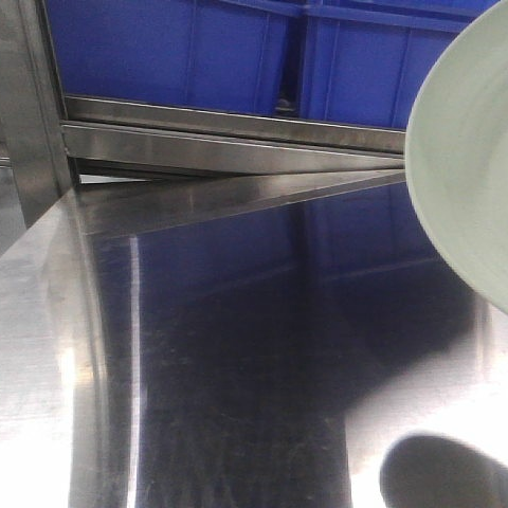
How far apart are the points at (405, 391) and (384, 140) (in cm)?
50.3
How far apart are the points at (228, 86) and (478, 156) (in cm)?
57.3
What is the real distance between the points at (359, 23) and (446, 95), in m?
0.468
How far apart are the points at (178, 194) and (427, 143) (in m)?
0.469
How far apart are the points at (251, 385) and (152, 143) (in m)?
0.451
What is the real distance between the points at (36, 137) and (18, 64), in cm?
8.3
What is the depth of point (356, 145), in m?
0.726
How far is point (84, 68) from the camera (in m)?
0.720
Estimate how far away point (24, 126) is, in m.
0.621
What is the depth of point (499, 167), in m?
0.268
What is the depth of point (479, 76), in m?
0.294
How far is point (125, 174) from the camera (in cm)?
73.6
